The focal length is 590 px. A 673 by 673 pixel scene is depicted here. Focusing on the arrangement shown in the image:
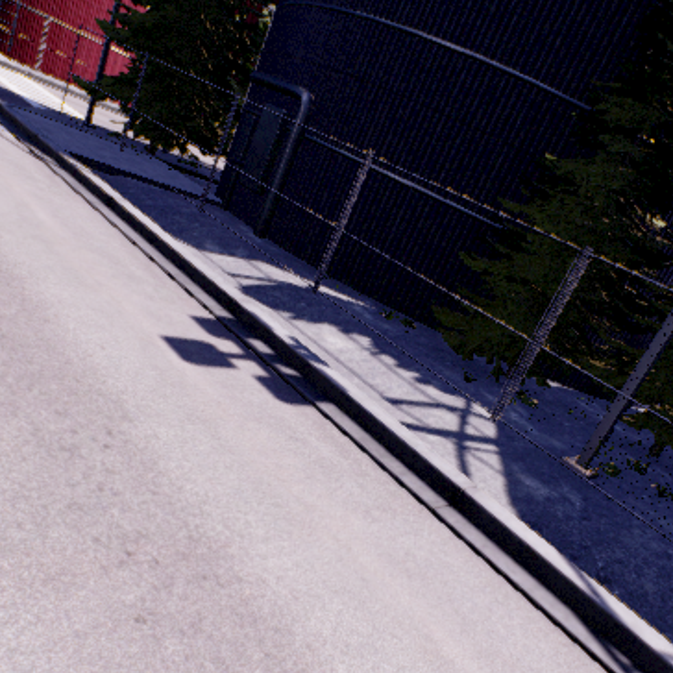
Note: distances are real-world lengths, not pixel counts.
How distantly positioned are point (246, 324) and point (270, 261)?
18.1 ft

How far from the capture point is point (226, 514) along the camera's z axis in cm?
471

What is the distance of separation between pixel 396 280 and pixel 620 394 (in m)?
7.82

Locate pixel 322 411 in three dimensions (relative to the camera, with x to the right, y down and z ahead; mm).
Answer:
(-158, 977, 7445)

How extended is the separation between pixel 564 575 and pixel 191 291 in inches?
276

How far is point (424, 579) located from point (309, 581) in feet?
3.85

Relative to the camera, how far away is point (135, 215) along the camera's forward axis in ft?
40.2

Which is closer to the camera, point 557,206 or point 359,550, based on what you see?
point 359,550

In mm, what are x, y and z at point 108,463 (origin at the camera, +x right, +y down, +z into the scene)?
(-1815, 1035, 4751)

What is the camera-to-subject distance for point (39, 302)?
23.5ft

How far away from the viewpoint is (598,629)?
202 inches

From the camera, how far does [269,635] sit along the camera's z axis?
3666 mm

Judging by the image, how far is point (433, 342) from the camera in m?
13.9

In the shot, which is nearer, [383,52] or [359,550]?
[359,550]

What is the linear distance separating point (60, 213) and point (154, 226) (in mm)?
1636

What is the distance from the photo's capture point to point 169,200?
16613mm

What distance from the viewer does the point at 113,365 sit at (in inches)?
253

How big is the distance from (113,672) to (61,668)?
0.25 m

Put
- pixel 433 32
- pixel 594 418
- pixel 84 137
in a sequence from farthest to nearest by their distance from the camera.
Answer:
pixel 84 137 > pixel 433 32 > pixel 594 418

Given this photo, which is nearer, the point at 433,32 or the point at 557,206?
the point at 557,206

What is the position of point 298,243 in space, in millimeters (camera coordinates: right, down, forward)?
(-988, -2466, 16775)

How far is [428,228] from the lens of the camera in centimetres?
1512

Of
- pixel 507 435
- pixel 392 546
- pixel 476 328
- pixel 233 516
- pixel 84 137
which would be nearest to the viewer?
pixel 233 516
